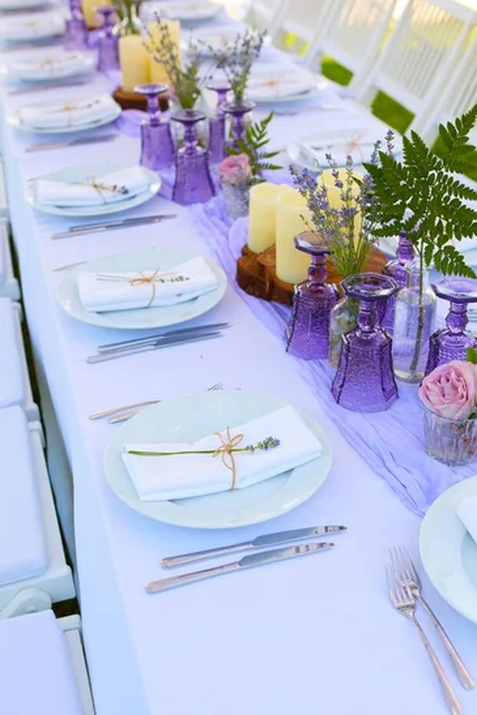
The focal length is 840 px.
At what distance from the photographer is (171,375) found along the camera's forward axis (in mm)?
1174

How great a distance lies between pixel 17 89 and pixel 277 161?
1.10 metres

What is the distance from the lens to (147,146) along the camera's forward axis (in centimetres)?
187

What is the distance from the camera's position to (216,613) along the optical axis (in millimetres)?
792

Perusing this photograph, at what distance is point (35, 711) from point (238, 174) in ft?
3.27

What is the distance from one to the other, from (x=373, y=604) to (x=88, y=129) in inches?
66.2

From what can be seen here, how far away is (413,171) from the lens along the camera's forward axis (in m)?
0.95

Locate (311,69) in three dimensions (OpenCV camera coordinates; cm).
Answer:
(28, -110, 319)

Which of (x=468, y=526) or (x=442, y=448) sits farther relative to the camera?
(x=442, y=448)

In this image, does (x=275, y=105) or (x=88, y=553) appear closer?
(x=88, y=553)

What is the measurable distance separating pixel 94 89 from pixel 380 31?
1.06 m

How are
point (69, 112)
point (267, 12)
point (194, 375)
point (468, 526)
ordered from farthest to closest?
1. point (267, 12)
2. point (69, 112)
3. point (194, 375)
4. point (468, 526)

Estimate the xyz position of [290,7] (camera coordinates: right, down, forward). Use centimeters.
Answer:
(22, -147, 352)

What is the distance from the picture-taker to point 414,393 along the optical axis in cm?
111

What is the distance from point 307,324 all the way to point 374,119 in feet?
3.69

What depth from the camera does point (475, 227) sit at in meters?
0.93

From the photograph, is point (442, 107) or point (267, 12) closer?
point (442, 107)

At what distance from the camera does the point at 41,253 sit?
1.56 meters

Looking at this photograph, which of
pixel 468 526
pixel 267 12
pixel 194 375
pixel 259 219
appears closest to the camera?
pixel 468 526

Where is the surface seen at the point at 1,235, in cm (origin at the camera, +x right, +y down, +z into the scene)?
(-63, -33, 224)

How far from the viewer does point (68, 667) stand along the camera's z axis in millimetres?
1026

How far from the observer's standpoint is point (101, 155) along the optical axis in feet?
6.53

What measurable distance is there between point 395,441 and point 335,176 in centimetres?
43
